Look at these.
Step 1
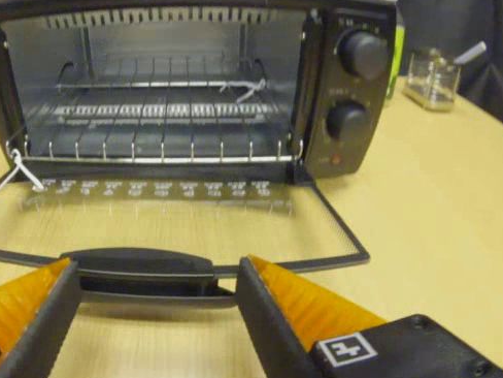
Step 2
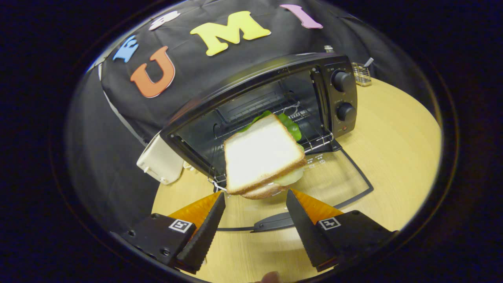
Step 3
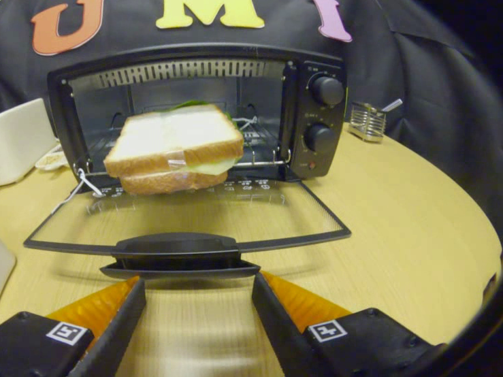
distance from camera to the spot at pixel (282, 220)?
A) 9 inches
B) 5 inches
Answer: A
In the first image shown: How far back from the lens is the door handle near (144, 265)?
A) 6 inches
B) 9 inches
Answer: A
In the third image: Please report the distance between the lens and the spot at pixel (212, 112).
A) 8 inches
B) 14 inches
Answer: A
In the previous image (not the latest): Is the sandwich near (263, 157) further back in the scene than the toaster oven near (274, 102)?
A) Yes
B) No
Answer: B
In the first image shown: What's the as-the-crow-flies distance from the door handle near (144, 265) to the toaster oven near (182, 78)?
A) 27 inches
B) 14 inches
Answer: B
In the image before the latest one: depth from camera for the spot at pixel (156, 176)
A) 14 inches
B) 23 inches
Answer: A
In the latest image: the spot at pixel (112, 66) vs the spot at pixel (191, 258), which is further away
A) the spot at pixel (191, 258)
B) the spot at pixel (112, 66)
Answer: B
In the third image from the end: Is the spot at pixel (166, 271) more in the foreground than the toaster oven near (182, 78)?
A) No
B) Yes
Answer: B
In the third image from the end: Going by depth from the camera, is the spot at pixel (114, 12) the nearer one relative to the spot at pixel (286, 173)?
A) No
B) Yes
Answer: B
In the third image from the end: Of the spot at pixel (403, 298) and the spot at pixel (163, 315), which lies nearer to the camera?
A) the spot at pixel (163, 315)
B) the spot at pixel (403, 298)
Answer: A
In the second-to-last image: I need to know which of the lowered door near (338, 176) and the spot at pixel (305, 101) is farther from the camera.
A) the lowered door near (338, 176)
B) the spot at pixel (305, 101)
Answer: B
